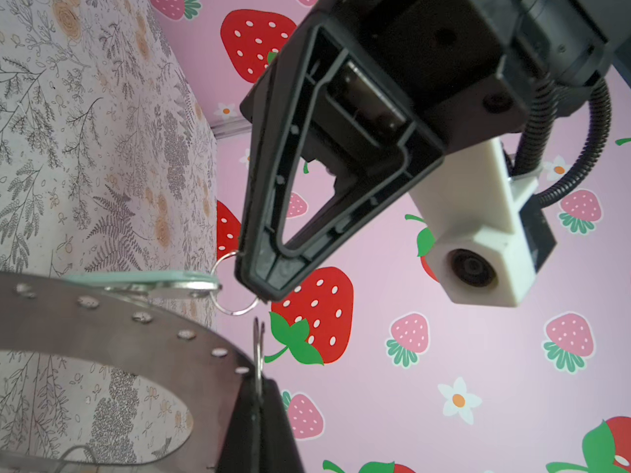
Which has the larger distance to the camera, pixel (x=522, y=208) or pixel (x=112, y=79)? Reply in plain English. -> Pixel (x=112, y=79) is further away.
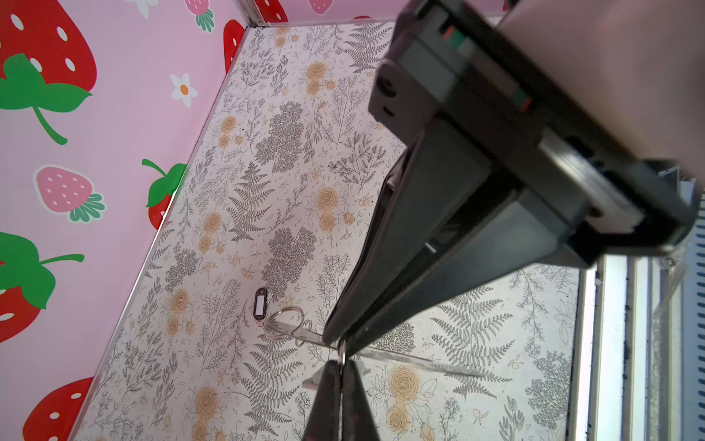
Which has the larger distance to the camera, pixel (x=108, y=159) or pixel (x=260, y=22)? Reply in plain English. -> Pixel (x=260, y=22) is further away.
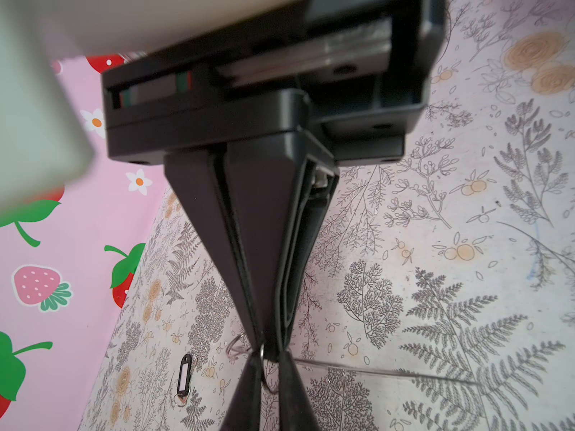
Which has the larger distance to the camera, pixel (x=389, y=342) or pixel (x=465, y=140)? Reply in plain English. -> Pixel (x=465, y=140) is further away.
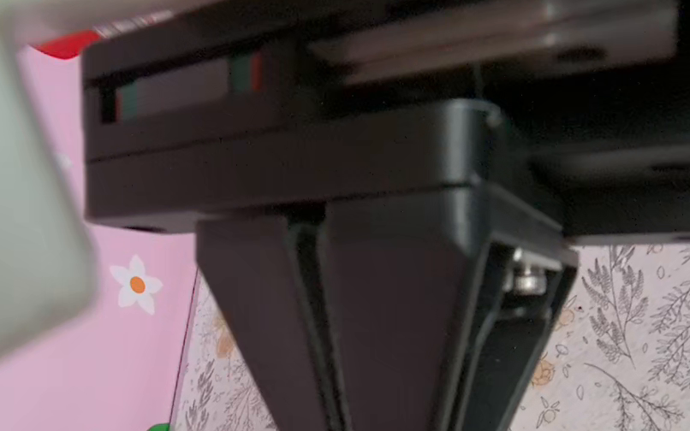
Which has the larger distance to the camera, pixel (x=614, y=342) or pixel (x=428, y=221)? Reply in plain English. -> Pixel (x=614, y=342) is further away.
